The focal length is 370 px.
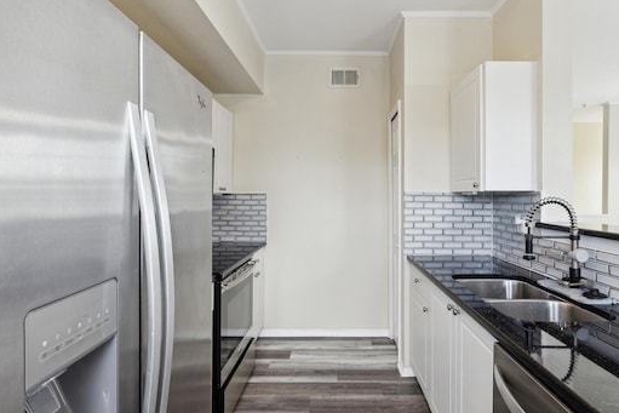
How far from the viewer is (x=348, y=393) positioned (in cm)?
260

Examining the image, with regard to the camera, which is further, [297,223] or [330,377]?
[297,223]

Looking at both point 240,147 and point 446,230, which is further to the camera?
point 240,147

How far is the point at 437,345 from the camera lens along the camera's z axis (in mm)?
2036

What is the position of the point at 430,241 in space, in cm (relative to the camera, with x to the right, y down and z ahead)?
(93, 27, 279)

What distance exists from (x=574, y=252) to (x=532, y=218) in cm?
26

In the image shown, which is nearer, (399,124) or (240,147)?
(399,124)

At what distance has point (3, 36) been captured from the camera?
0.52 metres

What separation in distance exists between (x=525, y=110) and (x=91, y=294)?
91.3 inches

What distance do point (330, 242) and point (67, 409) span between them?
2.92 m

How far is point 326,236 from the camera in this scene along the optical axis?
142 inches

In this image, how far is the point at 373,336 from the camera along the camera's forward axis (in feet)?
11.7

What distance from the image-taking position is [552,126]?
80.6 inches

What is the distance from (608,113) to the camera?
587cm

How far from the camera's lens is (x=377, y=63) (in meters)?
3.51

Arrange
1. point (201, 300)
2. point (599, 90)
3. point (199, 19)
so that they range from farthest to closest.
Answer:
point (599, 90), point (199, 19), point (201, 300)

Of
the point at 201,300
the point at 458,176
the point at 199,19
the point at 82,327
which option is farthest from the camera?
the point at 458,176

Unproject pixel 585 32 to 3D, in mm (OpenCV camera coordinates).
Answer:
(2530, -1598, 3201)

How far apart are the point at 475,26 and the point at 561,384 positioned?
2.65m

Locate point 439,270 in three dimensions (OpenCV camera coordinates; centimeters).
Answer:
(80, 39, 224)

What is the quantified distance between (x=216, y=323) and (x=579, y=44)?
423cm

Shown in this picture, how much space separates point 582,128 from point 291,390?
757cm

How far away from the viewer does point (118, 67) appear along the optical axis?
30.9 inches
